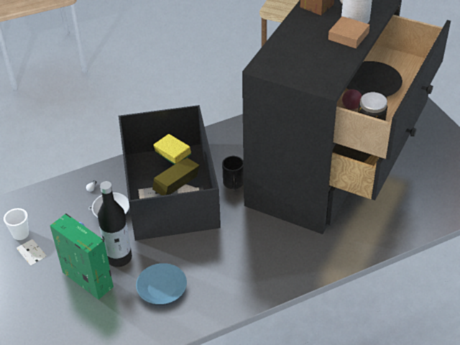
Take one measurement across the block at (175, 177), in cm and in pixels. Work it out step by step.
Actual span ≈ 6.5 cm
Opposite edges: (169, 168), (181, 186)
Apparent span = √((181 − 169)² + (186 − 168)²) = 22 px
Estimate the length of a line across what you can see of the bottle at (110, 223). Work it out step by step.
Actual span ≈ 7.5 cm
Opposite edges: (99, 226), (126, 221)
Apparent span = √((126 − 99)² + (226 − 221)²) = 27 px
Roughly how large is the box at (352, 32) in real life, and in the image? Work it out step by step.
Actual span ≈ 9.1 cm
Opposite edges: (333, 26), (364, 37)
Apparent span = √((364 − 333)² + (37 − 26)²) = 33 px
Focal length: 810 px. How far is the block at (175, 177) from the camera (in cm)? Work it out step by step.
Depth = focal length × actual span ÷ apparent span = 810 × 6.5 ÷ 22 = 239.3 cm
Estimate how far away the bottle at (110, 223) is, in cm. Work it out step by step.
Depth = focal length × actual span ÷ apparent span = 810 × 7.5 ÷ 27 = 225.0 cm
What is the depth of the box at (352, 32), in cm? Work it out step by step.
Depth = focal length × actual span ÷ apparent span = 810 × 9.1 ÷ 33 = 223.4 cm
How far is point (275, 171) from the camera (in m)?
2.327
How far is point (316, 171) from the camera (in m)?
2.247
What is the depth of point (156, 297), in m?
2.258
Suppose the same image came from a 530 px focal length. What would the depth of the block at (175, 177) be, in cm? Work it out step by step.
Depth = focal length × actual span ÷ apparent span = 530 × 6.5 ÷ 22 = 156.6 cm
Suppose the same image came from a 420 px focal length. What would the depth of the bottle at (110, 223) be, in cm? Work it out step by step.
Depth = focal length × actual span ÷ apparent span = 420 × 7.5 ÷ 27 = 116.7 cm
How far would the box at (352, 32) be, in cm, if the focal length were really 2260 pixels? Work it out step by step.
Depth = focal length × actual span ÷ apparent span = 2260 × 9.1 ÷ 33 = 623.2 cm
